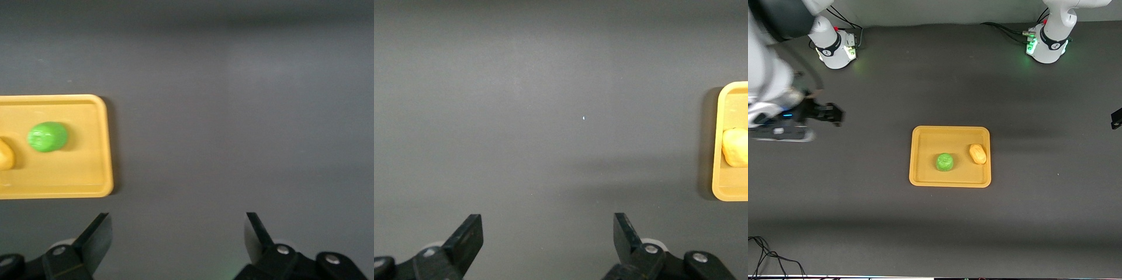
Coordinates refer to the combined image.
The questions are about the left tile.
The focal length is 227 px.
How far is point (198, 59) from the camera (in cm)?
55.1
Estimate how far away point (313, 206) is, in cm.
63.6
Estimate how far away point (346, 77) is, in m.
0.567
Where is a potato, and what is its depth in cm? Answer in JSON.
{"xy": [4, 154], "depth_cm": 55.1}
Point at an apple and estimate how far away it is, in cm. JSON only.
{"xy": [48, 136], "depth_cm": 51.4}
